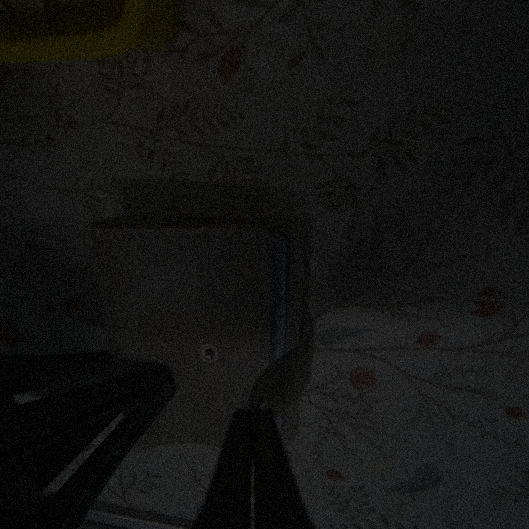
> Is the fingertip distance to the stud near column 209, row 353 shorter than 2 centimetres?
No.
